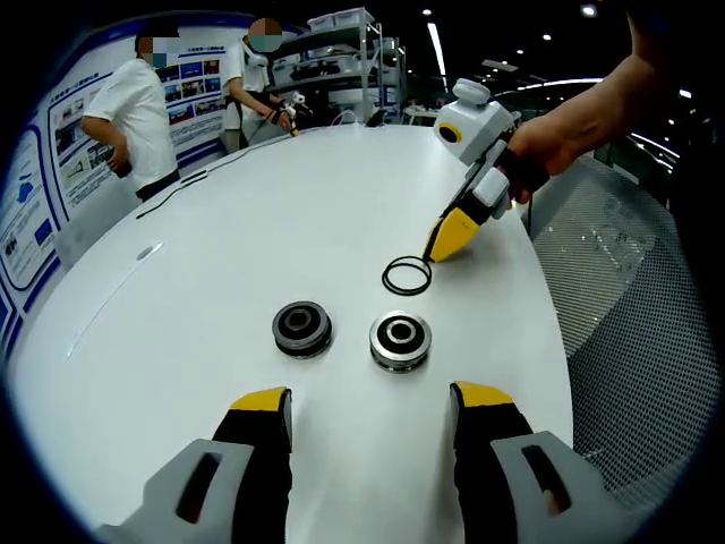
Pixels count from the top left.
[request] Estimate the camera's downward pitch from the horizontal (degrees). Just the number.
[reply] 40
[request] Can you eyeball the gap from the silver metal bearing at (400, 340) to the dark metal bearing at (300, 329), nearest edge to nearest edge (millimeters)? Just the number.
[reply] 28
